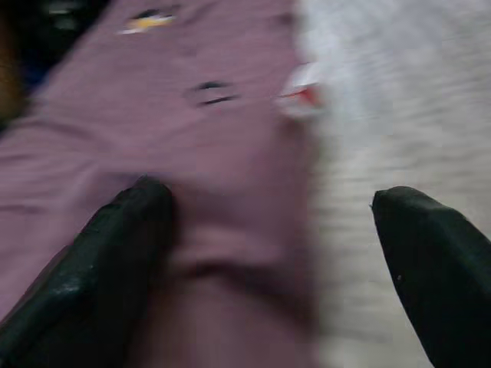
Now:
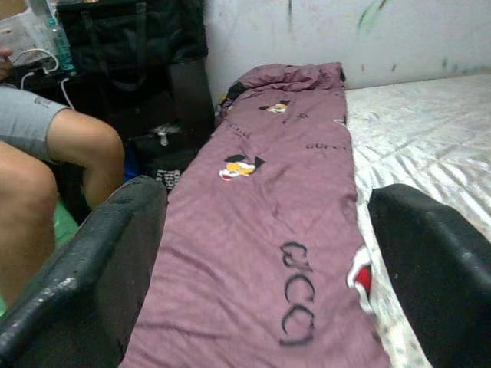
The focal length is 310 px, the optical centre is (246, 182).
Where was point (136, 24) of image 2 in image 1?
out of view
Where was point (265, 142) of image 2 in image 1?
out of view
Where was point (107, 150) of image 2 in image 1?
out of view
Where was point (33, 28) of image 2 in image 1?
out of view
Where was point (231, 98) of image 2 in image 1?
out of view
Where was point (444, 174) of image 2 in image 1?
out of view
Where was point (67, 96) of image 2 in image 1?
out of view
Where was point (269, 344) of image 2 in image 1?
hidden
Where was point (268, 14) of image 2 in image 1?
out of view
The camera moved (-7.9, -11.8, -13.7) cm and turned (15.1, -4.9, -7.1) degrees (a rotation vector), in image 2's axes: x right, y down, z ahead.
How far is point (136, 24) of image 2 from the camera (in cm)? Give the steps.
Same point in image 1: out of view, so can't triangulate
Depth ≈ 97.4 cm
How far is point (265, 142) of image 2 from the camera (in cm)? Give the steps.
Same point in image 1: out of view, so can't triangulate
Depth ≈ 87.6 cm
